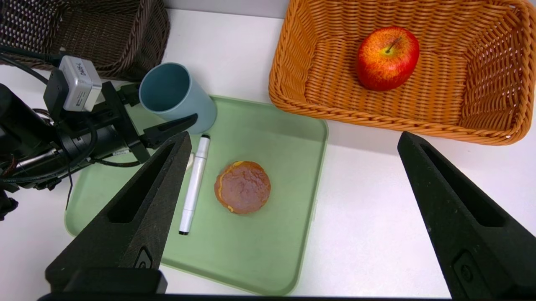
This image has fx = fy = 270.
Q: Exceeds 100 millimeters in width: the red apple at (387, 53)? Return a boolean.
A: false
Q: Work out how far the white pen at (199, 160) is from the camera's viewpoint. Report lengths in mm.
A: 419 millimeters
